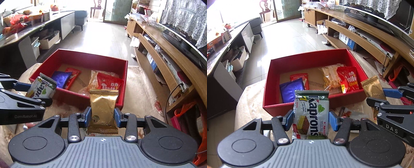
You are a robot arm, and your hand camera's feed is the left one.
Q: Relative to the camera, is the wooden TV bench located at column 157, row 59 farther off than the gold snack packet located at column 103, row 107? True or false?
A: true
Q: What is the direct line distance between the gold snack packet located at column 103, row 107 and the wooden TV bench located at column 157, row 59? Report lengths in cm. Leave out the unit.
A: 51.0
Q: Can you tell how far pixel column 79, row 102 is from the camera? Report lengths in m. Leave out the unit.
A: 0.234
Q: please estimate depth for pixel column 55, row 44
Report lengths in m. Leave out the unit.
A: 0.809
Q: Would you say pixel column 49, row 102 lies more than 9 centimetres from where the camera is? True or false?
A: true
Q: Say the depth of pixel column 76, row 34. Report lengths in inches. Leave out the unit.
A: 51.5
